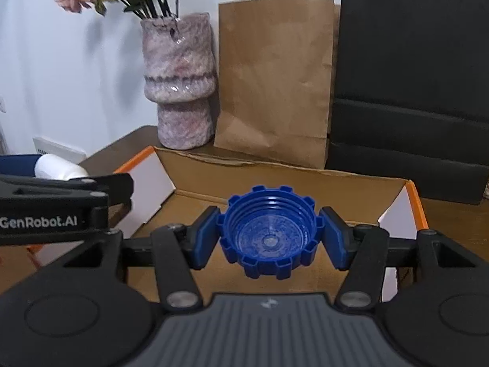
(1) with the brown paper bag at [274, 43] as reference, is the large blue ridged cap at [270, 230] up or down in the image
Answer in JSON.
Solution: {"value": "down"}
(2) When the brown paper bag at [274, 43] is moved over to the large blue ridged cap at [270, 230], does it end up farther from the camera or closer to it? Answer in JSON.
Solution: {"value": "closer"}
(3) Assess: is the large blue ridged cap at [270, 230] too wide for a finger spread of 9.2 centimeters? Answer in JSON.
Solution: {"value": false}
